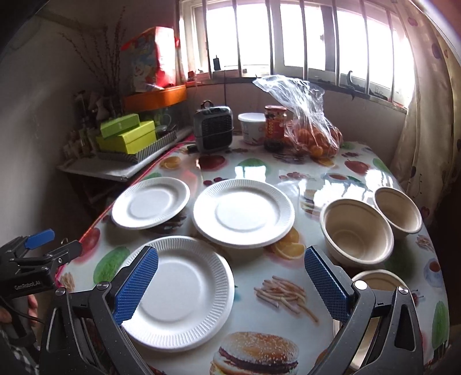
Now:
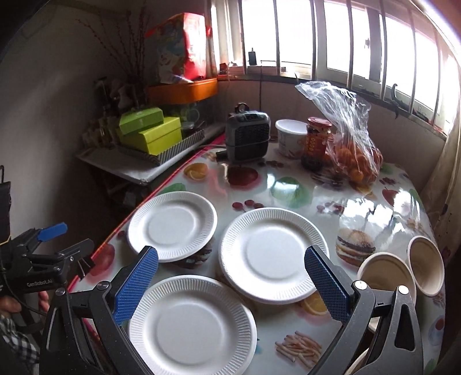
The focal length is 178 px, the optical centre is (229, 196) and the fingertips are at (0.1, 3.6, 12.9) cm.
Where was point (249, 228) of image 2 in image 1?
[218, 195]
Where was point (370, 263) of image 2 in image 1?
[331, 207]
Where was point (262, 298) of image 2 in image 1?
[234, 243]
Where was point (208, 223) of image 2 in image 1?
[181, 196]
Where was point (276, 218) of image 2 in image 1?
[242, 186]
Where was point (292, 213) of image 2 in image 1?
[257, 181]
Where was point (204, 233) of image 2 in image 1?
[178, 204]
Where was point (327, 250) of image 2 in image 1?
[292, 206]
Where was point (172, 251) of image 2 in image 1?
[151, 220]
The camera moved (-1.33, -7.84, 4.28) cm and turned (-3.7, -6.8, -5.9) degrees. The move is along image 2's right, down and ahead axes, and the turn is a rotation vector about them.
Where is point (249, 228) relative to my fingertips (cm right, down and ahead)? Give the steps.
In image 1: (218, 195)
Lens distortion: small
Corrected for the turn = (218, 195) rotated by (3.7, 6.8, 5.9) degrees = (240, 183)
Disparity in y = 183 - 228 = -45 px
Pixels from centre = 183 - 196 = -13 px
Depth = (focal length × move down - pixels from centre × move ahead) / disparity = (178 × (-7.84) - (-13) × 4.28) / (-45) = (-1395.52 - (-55.64)) / (-45) = -1339.88 / (-45) = 29.8 cm
Right of the camera ≈ 3.3 cm
Down from the camera ≈ 5.5 cm
Offset = (right, down, depth) - fingertips = (3.3, 5.5, 29.8) - (0.1, 3.6, 12.9) = (3.2, 1.9, 16.9) cm
Between the fingers? no
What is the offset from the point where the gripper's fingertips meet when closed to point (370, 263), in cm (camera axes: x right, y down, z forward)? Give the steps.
In image 1: (331, 207)
Lens distortion: too large to triangulate
Depth ≈ 18.5 cm
Right of the camera ≈ 20.4 cm
Down from the camera ≈ 9.8 cm
Offset = (right, down, depth) - fingertips = (20.4, 9.8, 18.5) - (0.1, 3.6, 12.9) = (20.3, 6.2, 5.6) cm
Between the fingers? no
